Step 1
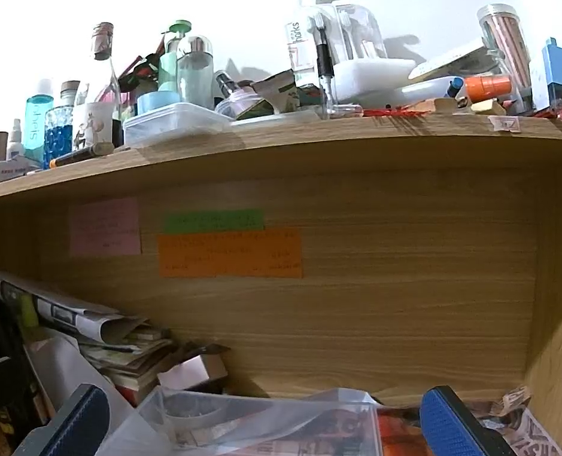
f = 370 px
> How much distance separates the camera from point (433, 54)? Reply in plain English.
43.6 centimetres from the camera.
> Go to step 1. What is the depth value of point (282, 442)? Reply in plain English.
The camera is 39.1 centimetres from point (282, 442).
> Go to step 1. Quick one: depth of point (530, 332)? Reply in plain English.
39.9 centimetres, roughly.
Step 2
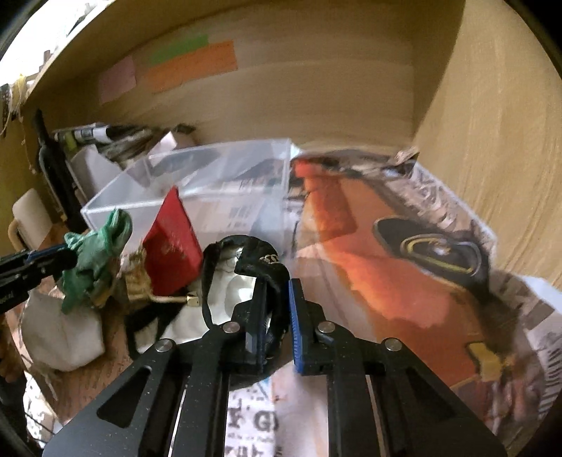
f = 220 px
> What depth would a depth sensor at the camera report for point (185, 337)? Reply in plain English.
Close to 13.9 centimetres.
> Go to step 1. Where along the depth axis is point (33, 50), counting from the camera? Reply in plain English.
It's 56.9 centimetres away.
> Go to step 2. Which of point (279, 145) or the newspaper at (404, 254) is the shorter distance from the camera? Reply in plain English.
That's the newspaper at (404, 254).
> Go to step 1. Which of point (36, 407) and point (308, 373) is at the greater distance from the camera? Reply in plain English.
The more distant is point (308, 373).
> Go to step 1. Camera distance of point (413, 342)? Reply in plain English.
Its depth is about 44.2 centimetres.
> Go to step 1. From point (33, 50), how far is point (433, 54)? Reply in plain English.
Straight line: 72.4 centimetres.
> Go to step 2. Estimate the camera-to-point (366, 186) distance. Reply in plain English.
30.3 centimetres.
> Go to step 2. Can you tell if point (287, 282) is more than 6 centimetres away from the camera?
Yes.
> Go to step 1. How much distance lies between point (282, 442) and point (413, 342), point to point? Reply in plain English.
My estimate is 21.0 centimetres.
